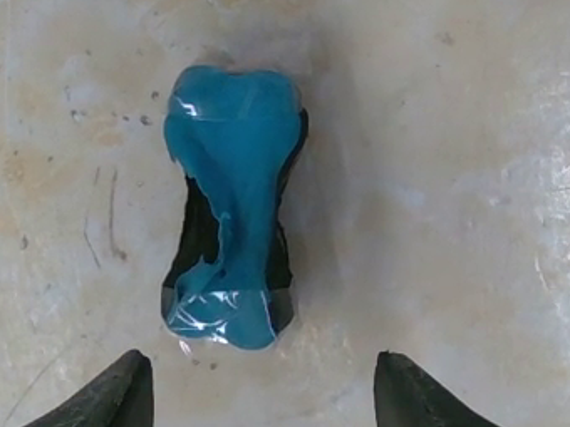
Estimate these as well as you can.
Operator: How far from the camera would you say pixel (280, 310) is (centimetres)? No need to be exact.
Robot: Roughly 19cm
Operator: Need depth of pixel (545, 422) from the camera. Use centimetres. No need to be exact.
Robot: Roughly 21cm
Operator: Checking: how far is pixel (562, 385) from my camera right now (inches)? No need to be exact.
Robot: Roughly 8in
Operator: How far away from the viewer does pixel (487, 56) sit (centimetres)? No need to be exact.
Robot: Roughly 19cm
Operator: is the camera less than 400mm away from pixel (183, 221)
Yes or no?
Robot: Yes
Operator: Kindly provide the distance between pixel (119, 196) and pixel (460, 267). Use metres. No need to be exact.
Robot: Roughly 0.10m
